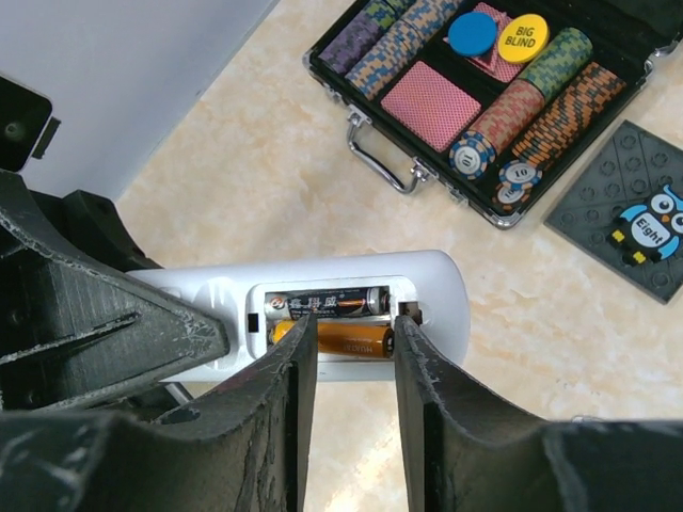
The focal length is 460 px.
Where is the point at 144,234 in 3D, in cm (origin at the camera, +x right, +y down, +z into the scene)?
(-24.1, -2.7, 57.9)

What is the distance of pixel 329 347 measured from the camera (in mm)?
155

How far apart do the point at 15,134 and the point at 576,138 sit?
426 mm

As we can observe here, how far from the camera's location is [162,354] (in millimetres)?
164

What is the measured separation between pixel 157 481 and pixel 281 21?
0.634m

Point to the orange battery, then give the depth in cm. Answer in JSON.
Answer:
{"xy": [350, 341], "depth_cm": 15.1}

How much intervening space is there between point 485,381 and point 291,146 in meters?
0.334

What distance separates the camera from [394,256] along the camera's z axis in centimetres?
15.9

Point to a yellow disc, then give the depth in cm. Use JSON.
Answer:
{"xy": [523, 37], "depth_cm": 45.1}

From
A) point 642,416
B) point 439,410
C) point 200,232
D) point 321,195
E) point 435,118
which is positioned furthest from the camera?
point 200,232

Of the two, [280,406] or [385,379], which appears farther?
[385,379]

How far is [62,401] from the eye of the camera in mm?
168

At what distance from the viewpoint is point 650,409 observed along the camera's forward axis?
15.11 inches

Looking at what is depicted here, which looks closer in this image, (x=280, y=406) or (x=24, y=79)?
(x=280, y=406)

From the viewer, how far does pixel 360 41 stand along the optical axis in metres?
0.497

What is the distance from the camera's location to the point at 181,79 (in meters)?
0.618

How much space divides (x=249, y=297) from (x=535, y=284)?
1.135 ft

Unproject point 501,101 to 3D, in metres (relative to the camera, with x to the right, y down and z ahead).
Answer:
(0.153, -0.148, 0.434)

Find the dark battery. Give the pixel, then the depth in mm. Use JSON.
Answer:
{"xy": [329, 305], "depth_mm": 157}

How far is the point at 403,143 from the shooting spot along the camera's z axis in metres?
0.469
